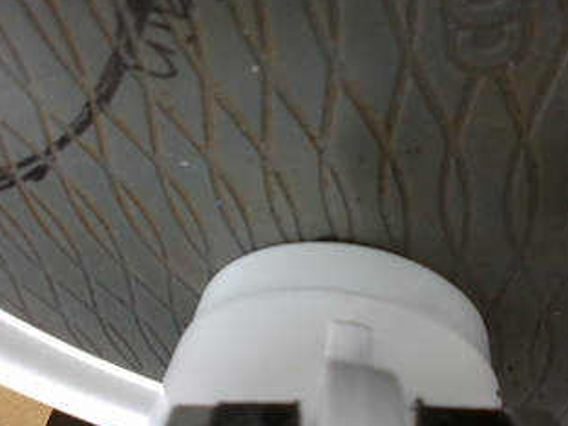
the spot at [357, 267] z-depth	10.4 cm.
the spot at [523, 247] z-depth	9.7 cm.
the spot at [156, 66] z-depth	8.4 cm.
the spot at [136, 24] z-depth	8.0 cm.
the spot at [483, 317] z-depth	11.2 cm.
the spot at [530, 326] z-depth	11.1 cm.
